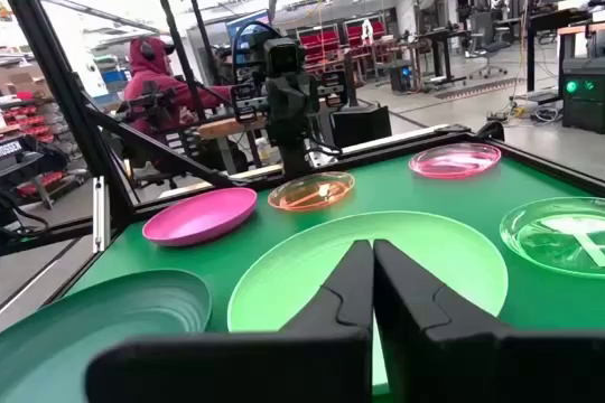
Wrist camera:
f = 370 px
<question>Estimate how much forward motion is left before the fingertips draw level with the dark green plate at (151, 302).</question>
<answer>26.2 centimetres</answer>
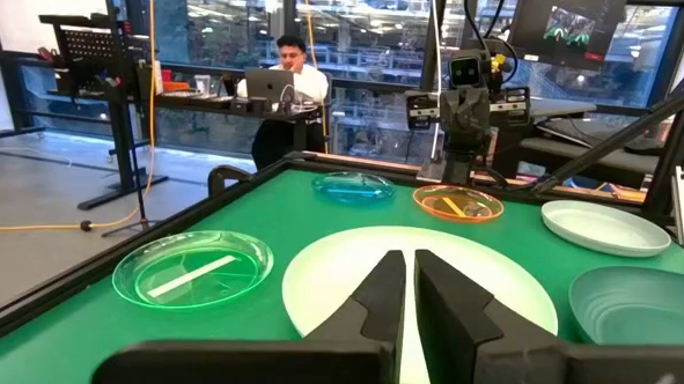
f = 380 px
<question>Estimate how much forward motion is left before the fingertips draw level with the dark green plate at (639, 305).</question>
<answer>26.1 centimetres</answer>
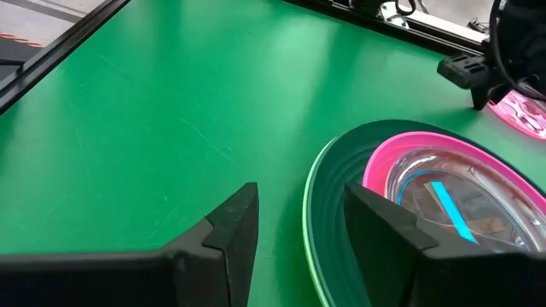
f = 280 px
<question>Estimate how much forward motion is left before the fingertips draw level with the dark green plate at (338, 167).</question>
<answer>11.5 centimetres</answer>
